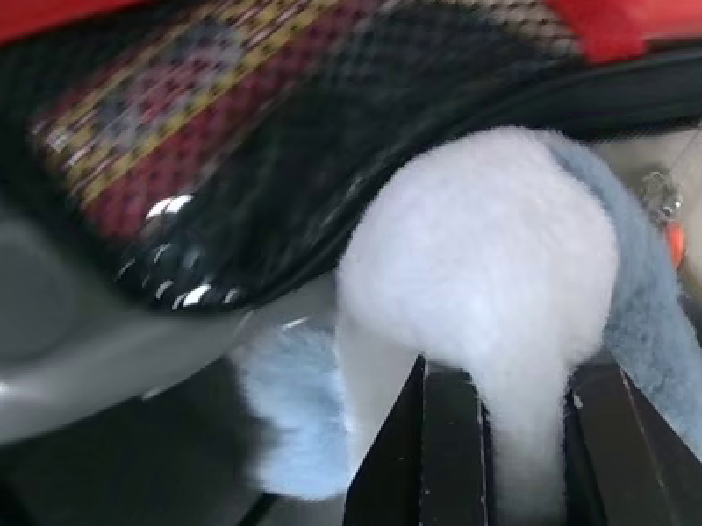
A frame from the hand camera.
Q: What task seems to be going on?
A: The gripper seems to be grasping or handling a soft plush item.
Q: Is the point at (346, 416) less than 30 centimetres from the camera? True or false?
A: True
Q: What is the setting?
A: It is a cluttered close-up scene with a smooth grey surface at the left and a pale surface at the right, but the wider setting isn't clear.
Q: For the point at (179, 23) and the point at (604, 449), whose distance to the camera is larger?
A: The point at (179, 23)
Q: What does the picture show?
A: A close-up of a fluffy white and pale blue plush item at a dark gripper, next to a black mesh item with colorful contents and red parts at the top.
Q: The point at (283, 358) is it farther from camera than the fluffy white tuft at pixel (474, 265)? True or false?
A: True
